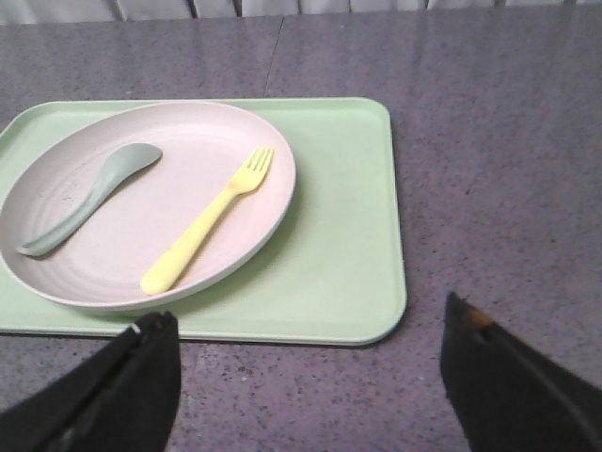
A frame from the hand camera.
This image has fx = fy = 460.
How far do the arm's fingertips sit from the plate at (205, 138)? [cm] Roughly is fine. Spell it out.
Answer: Thirty-four centimetres
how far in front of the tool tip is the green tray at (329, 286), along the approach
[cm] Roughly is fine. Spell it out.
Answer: Eighteen centimetres
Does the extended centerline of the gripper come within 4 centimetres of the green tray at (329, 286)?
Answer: No
